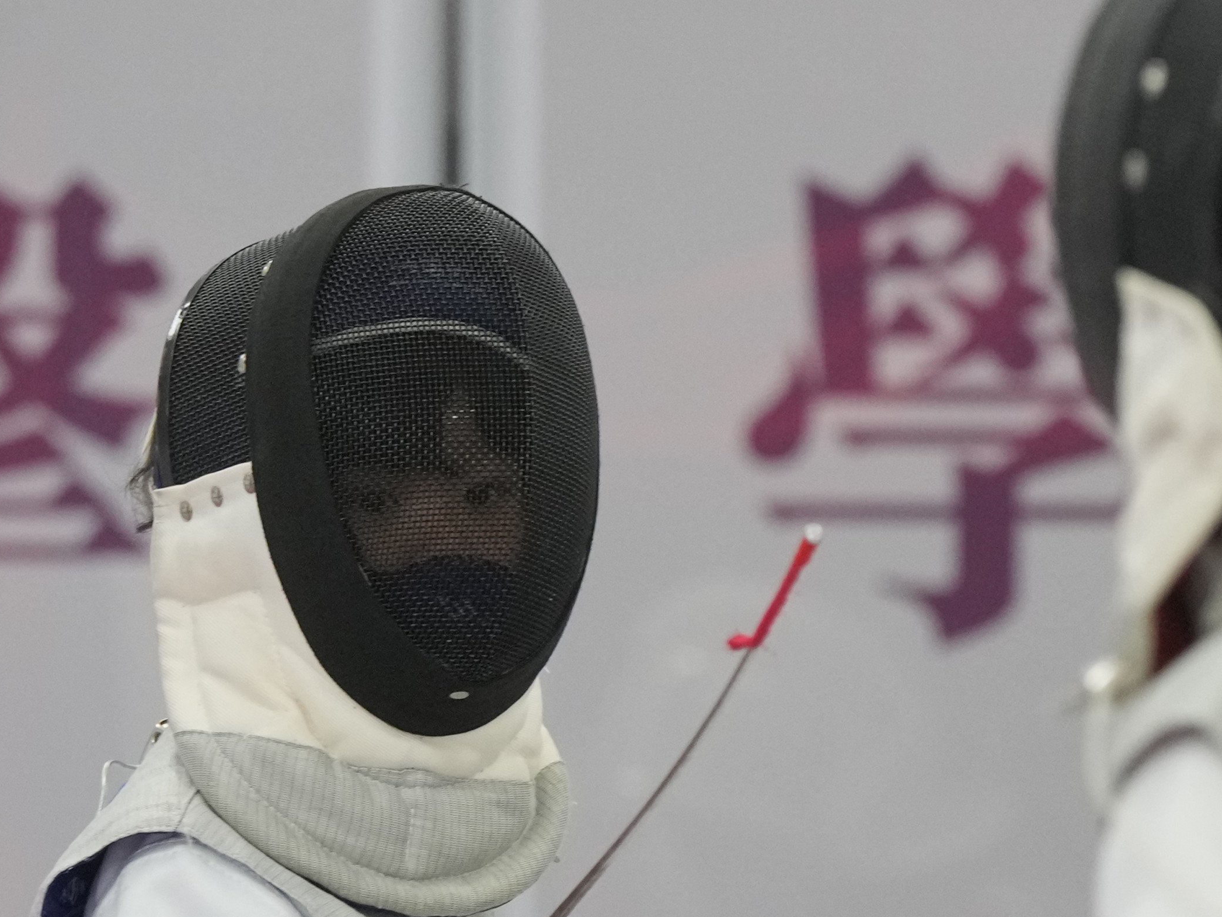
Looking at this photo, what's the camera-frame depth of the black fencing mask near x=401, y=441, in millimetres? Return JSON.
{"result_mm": 1759}
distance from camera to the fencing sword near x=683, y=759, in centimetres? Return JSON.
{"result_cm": 158.9}
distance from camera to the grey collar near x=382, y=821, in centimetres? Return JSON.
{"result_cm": 174.9}
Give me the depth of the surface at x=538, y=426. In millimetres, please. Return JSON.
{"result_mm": 1808}
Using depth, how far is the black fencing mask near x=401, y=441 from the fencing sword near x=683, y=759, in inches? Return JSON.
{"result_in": 10.9}
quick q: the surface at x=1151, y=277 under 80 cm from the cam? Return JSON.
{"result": false}
